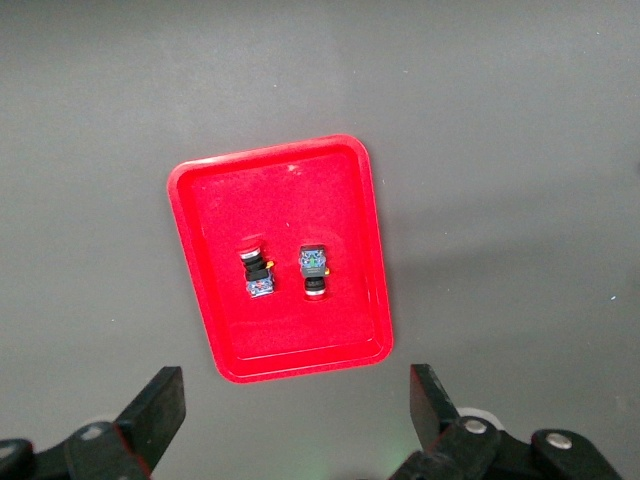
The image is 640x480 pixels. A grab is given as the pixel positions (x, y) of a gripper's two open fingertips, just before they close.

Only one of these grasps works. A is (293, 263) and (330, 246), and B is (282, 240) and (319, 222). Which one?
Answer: A

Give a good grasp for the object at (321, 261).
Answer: [[295, 275], [335, 271]]

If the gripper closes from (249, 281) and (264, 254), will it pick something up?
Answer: No

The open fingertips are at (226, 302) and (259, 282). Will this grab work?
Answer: No

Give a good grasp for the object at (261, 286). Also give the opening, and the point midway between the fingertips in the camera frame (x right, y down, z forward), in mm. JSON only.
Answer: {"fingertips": [[240, 271], [281, 265]], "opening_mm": 60, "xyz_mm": [-89, 35, 554]}

